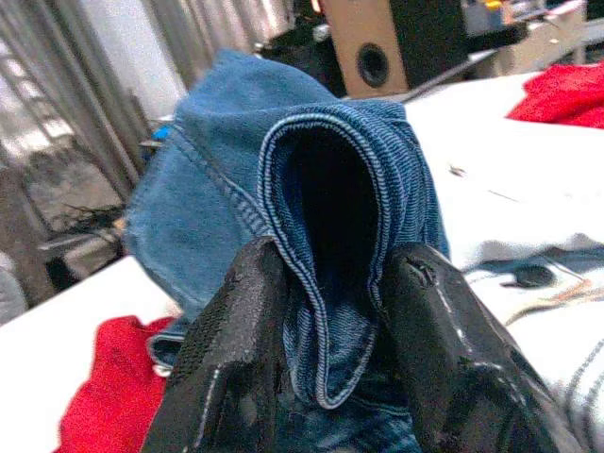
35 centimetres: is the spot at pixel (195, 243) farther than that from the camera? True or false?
False
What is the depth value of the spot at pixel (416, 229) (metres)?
0.090 metres
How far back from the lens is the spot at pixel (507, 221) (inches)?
7.7 inches
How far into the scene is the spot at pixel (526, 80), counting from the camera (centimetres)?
68.5 centimetres
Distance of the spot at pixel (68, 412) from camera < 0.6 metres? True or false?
True
